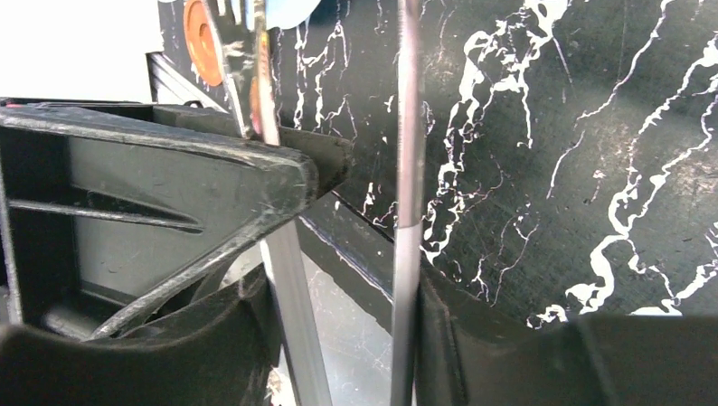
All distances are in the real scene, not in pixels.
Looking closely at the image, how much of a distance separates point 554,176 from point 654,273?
8.7 cm

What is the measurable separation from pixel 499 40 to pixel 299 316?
243 millimetres

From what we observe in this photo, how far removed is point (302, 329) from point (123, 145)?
71 millimetres

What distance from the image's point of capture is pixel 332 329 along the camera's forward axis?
572mm

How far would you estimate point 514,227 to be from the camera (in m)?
0.309

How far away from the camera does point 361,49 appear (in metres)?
0.366

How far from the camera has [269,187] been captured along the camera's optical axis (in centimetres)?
9.5

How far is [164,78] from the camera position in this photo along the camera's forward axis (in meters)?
0.722

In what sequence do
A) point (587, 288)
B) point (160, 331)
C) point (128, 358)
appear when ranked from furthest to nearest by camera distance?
point (587, 288) > point (160, 331) > point (128, 358)

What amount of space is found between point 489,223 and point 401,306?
236 mm

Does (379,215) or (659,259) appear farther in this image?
(379,215)

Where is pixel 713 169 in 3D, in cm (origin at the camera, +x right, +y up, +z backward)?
(19.6, 1.8, -21.1)

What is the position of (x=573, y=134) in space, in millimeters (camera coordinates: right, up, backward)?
(142, 45, -256)

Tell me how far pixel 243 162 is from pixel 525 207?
0.255 metres

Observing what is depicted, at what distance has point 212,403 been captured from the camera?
70 mm

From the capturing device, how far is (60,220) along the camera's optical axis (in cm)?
11.1

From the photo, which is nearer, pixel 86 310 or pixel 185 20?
pixel 86 310

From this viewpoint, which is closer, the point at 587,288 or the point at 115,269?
the point at 115,269

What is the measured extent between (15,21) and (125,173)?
2.285 ft

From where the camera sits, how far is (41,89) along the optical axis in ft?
2.115

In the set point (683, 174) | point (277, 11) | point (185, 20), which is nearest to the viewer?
point (683, 174)

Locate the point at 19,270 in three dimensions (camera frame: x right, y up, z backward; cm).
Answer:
(-9.2, -1.8, -10.6)

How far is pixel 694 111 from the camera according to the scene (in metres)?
0.209
